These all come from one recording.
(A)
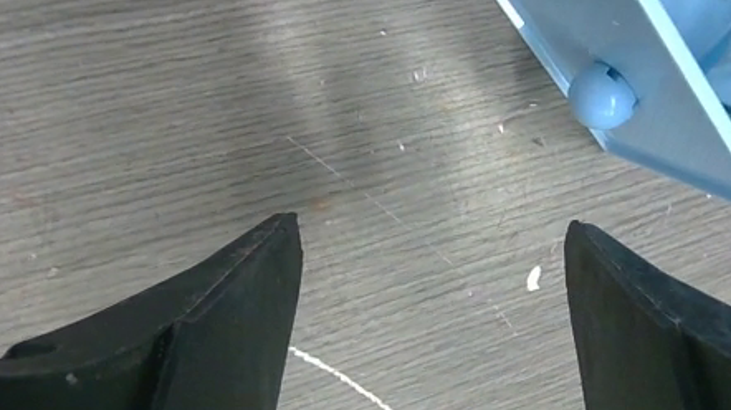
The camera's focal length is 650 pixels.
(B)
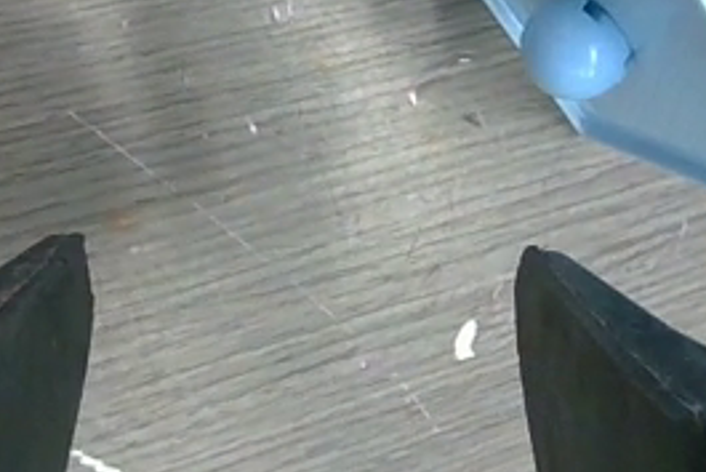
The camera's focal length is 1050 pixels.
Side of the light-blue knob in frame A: right.
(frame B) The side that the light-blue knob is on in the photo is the right.
